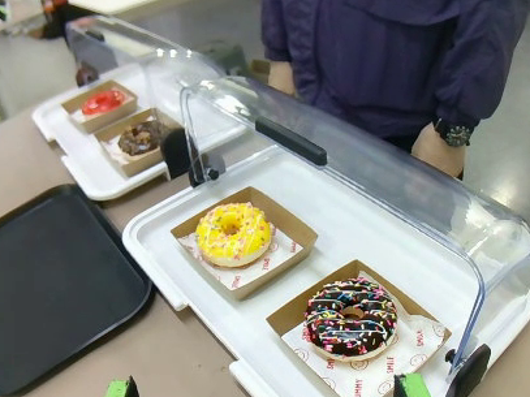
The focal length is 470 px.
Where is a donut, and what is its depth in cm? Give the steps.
Position in the image: (352, 314)
Edge pixels: (305, 318), (396, 318)
Size in the image = 396 - 305 = 91 px
Actual size ≈ 9.1 cm
Distance = focal length · actual size / size in the image = 470 · 9.1 / 91 = 47.0 cm
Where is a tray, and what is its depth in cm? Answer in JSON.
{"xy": [44, 281], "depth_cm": 57.6}
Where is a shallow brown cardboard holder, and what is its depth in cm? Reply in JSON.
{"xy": [285, 221], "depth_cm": 59.5}
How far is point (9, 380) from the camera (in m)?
0.464
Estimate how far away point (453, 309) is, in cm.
50.1
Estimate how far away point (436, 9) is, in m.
0.613
